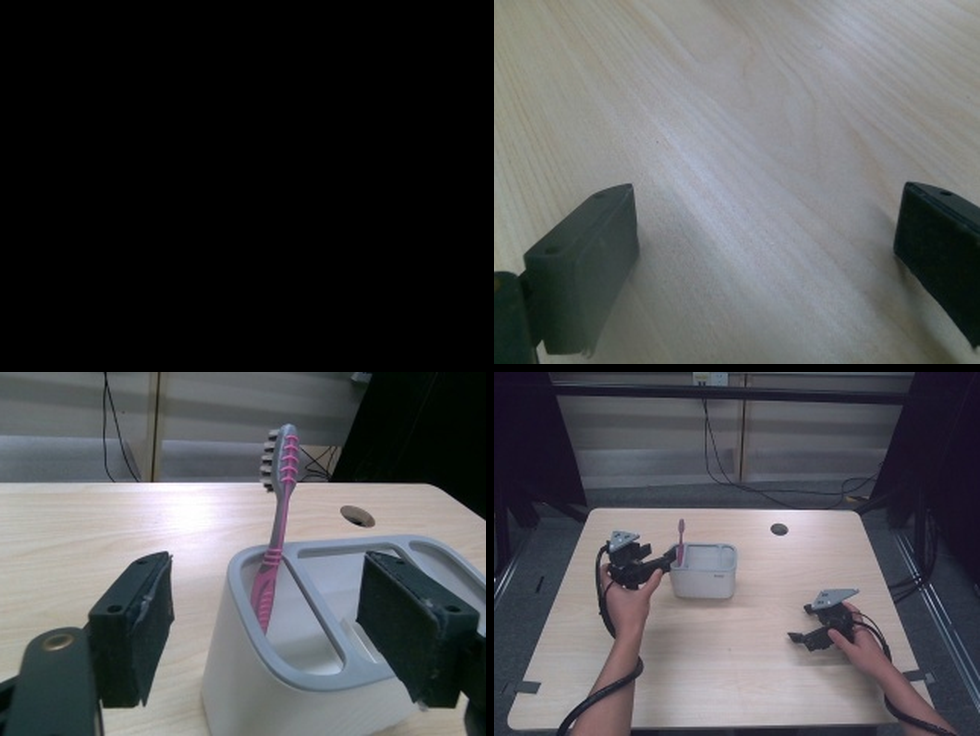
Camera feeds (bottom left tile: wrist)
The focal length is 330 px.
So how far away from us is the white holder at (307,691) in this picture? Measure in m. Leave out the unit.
0.114
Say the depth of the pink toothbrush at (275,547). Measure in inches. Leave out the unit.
6.3
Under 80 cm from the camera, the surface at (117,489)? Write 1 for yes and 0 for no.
1
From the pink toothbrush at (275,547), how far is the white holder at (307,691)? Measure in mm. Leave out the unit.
68
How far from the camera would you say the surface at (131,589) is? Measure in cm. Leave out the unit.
7.6
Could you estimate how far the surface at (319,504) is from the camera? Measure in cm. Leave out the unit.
44.6
